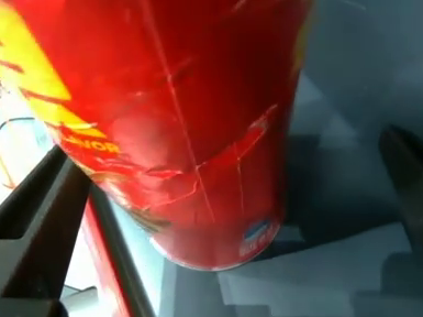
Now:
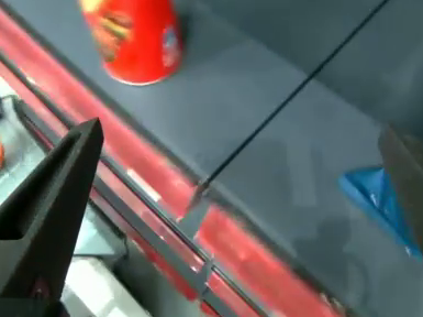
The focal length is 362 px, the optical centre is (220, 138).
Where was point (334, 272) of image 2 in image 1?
out of view
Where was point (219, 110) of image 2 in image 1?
out of view
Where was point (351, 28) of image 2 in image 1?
out of view
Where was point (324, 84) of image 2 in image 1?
out of view
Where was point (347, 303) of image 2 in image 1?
out of view
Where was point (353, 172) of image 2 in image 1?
out of view
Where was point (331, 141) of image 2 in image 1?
out of view
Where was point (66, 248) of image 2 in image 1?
on the gripper
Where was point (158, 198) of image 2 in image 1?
out of view
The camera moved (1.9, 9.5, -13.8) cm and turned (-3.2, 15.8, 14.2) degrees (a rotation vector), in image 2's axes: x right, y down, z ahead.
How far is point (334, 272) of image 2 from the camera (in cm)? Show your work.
In image 1: out of view, so can't triangulate
Depth ≈ 23.6 cm
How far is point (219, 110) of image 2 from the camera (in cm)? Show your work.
In image 1: out of view, so can't triangulate
Depth ≈ 29.1 cm
